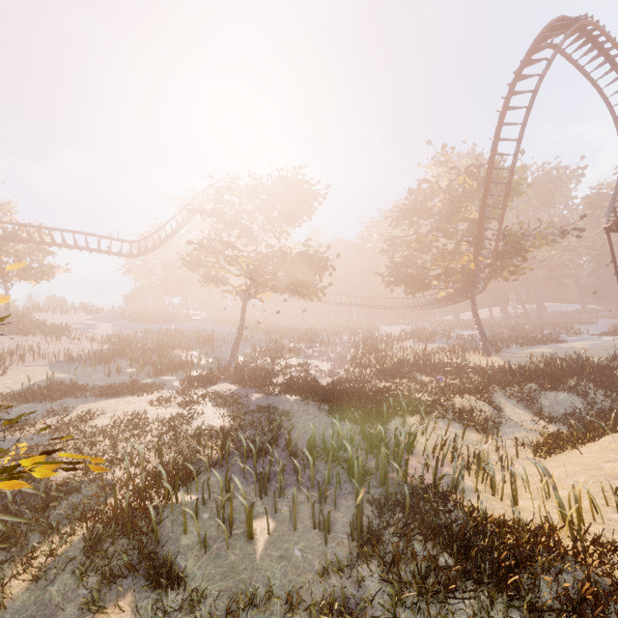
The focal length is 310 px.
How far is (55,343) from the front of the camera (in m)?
27.2

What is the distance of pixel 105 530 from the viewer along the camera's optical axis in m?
6.82

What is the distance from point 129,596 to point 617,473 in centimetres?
1251

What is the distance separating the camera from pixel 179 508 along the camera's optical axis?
7711 mm

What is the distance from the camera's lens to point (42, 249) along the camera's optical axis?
2989 centimetres

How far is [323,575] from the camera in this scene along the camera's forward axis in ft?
18.2

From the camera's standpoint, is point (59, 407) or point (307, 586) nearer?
point (307, 586)

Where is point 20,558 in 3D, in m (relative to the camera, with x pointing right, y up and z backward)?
(-5.77, -5.00, -6.19)

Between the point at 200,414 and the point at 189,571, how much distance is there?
29.6ft

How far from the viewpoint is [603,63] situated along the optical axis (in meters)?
22.7

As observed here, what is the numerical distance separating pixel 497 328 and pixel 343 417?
171 feet

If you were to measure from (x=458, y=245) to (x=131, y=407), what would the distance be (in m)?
26.8

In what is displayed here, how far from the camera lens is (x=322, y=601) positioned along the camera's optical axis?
511 cm

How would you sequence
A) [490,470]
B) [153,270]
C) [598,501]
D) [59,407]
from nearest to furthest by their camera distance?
[598,501] < [490,470] < [59,407] < [153,270]

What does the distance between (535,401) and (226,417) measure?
16.4m

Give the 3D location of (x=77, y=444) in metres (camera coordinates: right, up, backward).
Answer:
(-8.63, -5.06, -11.53)

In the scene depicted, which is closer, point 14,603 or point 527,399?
point 14,603

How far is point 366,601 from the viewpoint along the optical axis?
16.3 feet

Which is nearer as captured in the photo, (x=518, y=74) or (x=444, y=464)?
(x=444, y=464)

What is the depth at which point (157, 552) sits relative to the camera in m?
6.30

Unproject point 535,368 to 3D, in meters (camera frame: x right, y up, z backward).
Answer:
(16.51, -4.33, -22.53)

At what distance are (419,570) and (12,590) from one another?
732 centimetres

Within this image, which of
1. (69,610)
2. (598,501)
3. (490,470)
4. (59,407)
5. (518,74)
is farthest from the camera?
(518,74)
